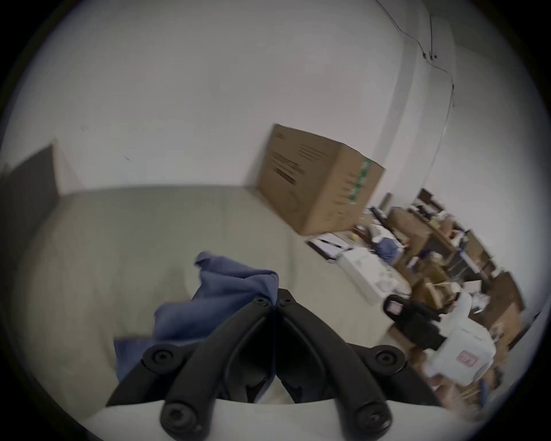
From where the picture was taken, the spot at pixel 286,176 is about 90.1 cm away.
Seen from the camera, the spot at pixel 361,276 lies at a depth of 59.7 cm.
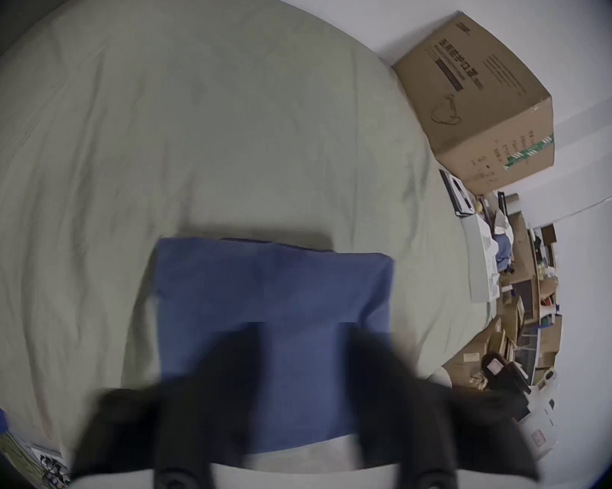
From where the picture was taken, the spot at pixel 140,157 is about 16.6 cm away.
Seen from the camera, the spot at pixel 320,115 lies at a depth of 32.3 cm.
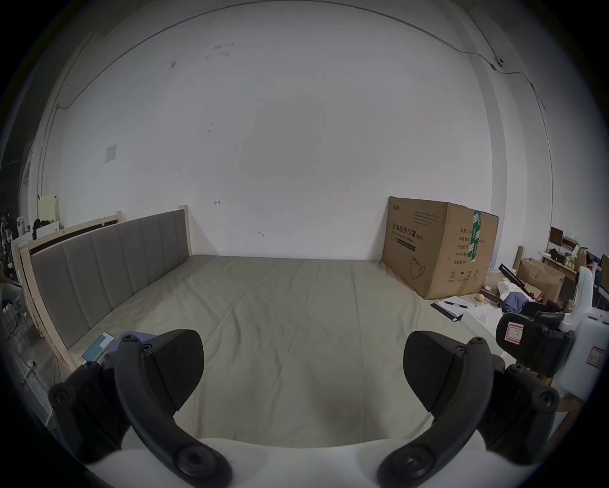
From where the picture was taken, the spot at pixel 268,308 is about 68.7 cm away.
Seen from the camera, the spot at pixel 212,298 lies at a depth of 70.8 cm.
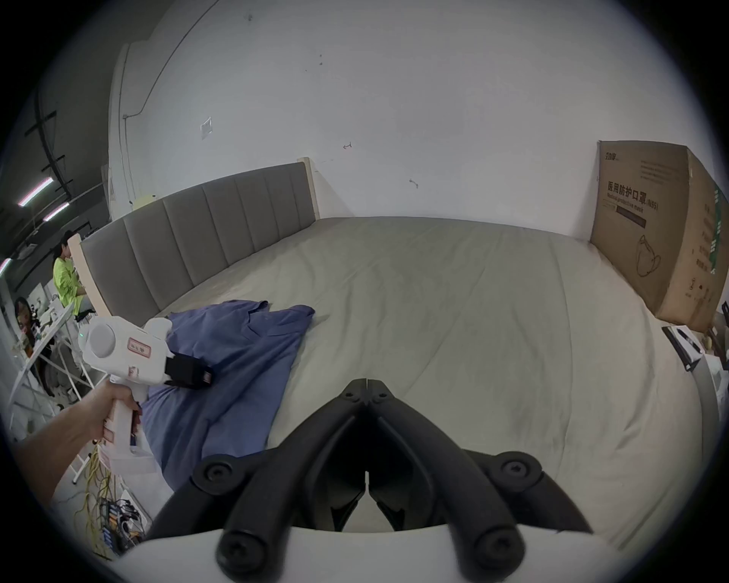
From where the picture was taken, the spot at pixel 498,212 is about 82.4 cm away.
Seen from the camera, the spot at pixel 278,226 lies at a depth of 95.5 cm.
